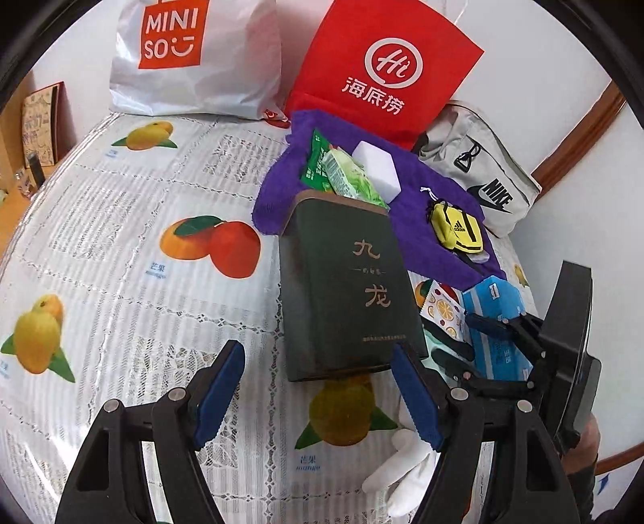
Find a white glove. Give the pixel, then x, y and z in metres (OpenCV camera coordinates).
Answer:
(403,456), at (0.058, 0.119, 0.130)

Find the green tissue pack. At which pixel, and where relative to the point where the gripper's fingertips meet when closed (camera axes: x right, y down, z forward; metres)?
(350,177), offset (0.030, -0.129, 0.083)

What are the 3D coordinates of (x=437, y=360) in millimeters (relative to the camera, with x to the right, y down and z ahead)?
(115, 77, 209)

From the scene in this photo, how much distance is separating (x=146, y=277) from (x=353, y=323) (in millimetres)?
148

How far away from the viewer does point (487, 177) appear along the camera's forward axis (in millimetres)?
356

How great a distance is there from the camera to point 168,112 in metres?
0.220

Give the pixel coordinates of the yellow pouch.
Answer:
(455, 229)

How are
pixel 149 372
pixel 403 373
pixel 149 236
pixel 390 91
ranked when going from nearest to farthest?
pixel 403 373 < pixel 149 372 < pixel 149 236 < pixel 390 91

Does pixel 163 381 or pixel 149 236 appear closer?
pixel 163 381

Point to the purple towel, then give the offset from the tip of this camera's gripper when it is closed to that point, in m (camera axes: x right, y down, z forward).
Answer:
[419,181], offset (0.161, -0.191, 0.217)

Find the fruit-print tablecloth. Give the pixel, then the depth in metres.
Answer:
(121, 225), 0.154 metres

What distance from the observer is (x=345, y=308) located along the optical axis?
130 millimetres

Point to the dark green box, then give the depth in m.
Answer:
(346, 290), 0.136 m

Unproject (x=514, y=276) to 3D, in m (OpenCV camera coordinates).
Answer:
(0.432, -0.009, 0.418)

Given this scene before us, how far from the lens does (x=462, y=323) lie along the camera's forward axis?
0.826 ft

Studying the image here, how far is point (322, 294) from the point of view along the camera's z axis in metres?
0.130

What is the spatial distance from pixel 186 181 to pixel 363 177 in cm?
17.5

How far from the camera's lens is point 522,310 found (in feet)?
0.780

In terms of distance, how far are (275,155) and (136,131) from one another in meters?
0.186

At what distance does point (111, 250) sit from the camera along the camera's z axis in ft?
0.469

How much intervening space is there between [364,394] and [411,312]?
0.077m

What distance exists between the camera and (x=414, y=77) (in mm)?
248
